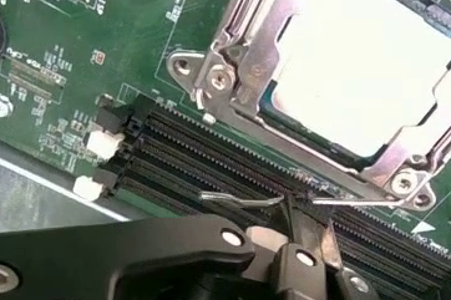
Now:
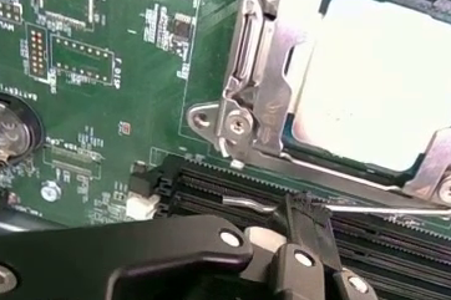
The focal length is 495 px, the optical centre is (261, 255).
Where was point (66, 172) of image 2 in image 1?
[23, 89]
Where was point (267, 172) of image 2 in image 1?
[235, 132]
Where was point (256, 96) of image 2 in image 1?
[243, 55]
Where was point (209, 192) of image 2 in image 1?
[173, 140]
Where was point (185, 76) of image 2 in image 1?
[174, 19]
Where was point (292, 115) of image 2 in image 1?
[275, 82]
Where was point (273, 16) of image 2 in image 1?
out of view
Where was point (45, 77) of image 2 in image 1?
out of view
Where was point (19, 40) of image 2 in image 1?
out of view
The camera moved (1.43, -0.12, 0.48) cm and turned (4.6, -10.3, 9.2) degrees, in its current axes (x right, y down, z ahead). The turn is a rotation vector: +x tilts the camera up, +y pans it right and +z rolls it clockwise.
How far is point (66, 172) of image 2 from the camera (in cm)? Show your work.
In image 1: (23, 89)
Lens distortion: small
Corrected for the turn = (23, 89) rotated by (-4.6, 10.3, -9.2) degrees = (110, 171)
Disparity in x = 110 − 66 = 44 px
Pixels from centre = 110 − 261 = -151 px
Depth = (focal length × move right − pixels from centre × move ahead) ÷ disparity = (495 × 1.43 − (-151) × 0.48) ÷ 44 = (707.85 − (-72.48)) ÷ 44 = 780.33 ÷ 44 = 17.7 cm
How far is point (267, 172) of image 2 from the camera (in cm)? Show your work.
In image 1: (235, 132)
Lens distortion: small
Corrected for the turn = (235, 132) rotated by (-4.6, 10.3, -9.2) degrees = (308, 172)
Disparity in x = 308 − 267 = 41 px
Pixels from centre = 308 − 261 = 47 px
Depth = (focal length × move right − pixels from centre × move ahead) ÷ disparity = (495 × 1.43 − 47 × 0.48) ÷ 41 = (707.85 − 22.56) ÷ 41 = 685.29 ÷ 41 = 16.7 cm
